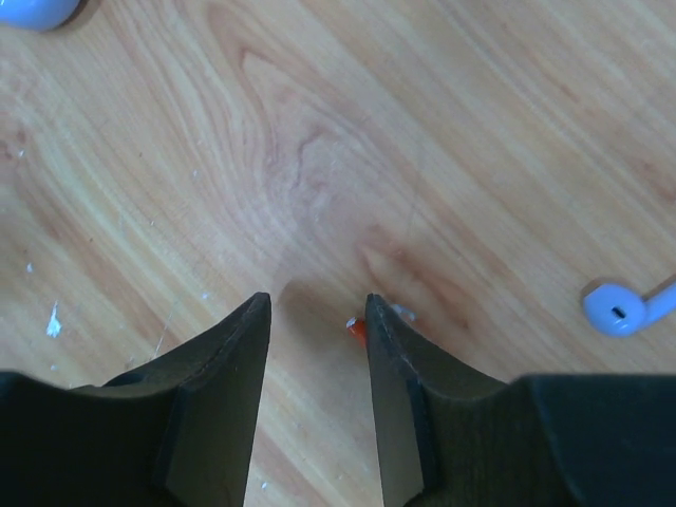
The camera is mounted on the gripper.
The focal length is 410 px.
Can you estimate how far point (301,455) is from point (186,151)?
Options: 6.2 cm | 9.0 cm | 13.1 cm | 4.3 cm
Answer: 13.1 cm
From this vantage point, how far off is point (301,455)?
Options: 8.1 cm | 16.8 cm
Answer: 16.8 cm
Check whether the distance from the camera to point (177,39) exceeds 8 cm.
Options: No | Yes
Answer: Yes
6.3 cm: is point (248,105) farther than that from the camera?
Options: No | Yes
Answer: Yes
